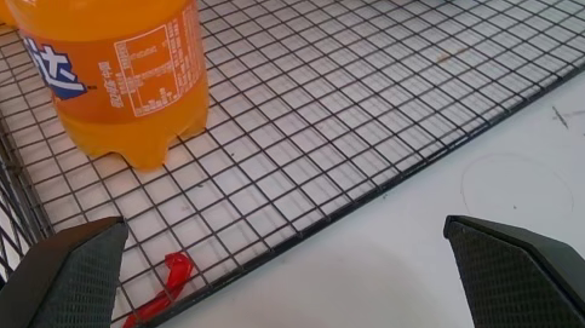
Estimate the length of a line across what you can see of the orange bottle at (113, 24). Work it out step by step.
Physical span ≈ 5.9 cm
Edge pixels: (25, 39), (196, 10)
Apparent span = √((196 - 25)² + (39 - 10)²) = 173 px
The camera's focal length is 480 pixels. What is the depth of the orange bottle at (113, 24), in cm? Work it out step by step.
Distance = focal length × physical span / apparent span = 480 × 5.9 / 173 = 16.4 cm
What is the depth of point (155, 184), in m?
0.201
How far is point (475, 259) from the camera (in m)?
0.092
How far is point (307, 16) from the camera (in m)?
0.266
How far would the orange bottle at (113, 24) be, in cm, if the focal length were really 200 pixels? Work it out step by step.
Distance = focal length × physical span / apparent span = 200 × 5.9 / 173 = 6.8 cm
